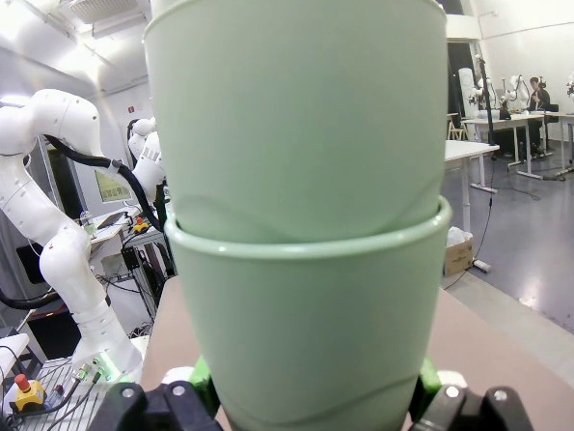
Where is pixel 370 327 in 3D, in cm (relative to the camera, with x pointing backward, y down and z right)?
(-7.3, 2.5, 1.9)

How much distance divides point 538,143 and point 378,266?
16.676ft

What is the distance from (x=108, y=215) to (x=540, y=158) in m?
5.607

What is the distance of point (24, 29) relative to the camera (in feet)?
7.713

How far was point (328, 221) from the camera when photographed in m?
0.068

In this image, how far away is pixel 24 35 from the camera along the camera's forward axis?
8.046 ft

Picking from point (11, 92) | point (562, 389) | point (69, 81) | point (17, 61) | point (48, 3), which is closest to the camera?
point (562, 389)

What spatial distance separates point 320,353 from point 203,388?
0.160 ft

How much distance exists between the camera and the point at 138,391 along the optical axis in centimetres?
8.7

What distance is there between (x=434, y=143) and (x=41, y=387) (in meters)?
1.090

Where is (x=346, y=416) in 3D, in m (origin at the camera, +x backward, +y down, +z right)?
(-0.082, 0.054, 0.016)

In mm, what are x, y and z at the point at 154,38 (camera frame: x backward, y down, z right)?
(-67, -40, -29)

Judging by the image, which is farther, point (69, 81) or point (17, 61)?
point (69, 81)

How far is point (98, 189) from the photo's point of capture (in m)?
3.284

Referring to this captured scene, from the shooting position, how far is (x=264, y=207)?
67 mm

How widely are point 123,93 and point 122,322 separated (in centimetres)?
375.3

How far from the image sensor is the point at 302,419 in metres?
0.082

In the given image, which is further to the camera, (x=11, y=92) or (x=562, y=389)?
(x=11, y=92)

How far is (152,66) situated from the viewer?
7.1 centimetres

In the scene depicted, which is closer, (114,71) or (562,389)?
(562,389)

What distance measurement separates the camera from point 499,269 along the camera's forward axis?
2168 millimetres

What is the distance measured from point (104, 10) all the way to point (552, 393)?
3887 mm

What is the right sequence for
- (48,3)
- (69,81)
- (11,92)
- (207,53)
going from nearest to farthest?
(207,53)
(48,3)
(11,92)
(69,81)
